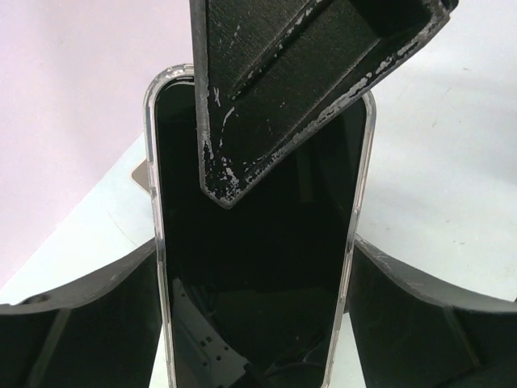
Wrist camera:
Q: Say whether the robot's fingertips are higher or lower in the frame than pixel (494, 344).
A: The robot's fingertips are higher in the frame.
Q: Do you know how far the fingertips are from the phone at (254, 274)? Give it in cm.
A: About 2.8 cm from the phone at (254, 274).
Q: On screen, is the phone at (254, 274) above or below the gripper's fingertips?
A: The phone at (254, 274) appears below the gripper's fingertips in the picture.
